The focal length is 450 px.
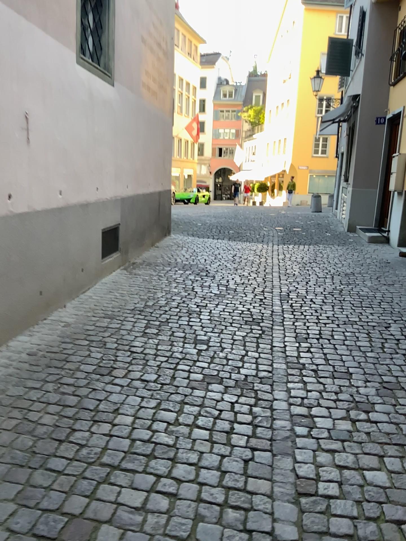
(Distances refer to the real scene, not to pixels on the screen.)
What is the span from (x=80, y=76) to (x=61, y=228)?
1.48m

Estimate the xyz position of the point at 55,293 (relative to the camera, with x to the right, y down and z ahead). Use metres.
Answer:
(-1.24, 0.25, 3.79)

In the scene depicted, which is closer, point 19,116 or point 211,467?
point 211,467

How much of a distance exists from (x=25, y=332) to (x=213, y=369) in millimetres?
1428

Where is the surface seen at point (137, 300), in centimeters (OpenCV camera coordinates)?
(-62, 34, 427)

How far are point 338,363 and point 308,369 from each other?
0.84 feet

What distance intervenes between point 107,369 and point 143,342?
53 cm

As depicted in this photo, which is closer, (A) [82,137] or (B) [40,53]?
(B) [40,53]

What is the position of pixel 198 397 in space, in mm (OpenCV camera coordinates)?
(-19, 746, 2521)

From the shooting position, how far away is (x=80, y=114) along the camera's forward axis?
13.7ft

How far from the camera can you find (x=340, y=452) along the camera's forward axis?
2.07m

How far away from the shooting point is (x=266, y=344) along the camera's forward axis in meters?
3.40

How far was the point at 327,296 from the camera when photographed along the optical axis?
4.75 m

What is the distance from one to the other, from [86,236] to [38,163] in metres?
1.38

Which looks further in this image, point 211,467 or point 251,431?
point 251,431

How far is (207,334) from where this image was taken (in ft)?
11.6

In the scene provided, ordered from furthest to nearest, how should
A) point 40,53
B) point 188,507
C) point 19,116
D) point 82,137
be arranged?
point 82,137
point 40,53
point 19,116
point 188,507

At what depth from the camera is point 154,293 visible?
14.9ft

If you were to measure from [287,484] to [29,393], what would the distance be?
141cm

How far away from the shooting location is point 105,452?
197 centimetres

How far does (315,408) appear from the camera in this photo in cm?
247

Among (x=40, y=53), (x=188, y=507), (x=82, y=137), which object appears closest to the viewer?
(x=188, y=507)

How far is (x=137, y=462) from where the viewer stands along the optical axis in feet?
6.28
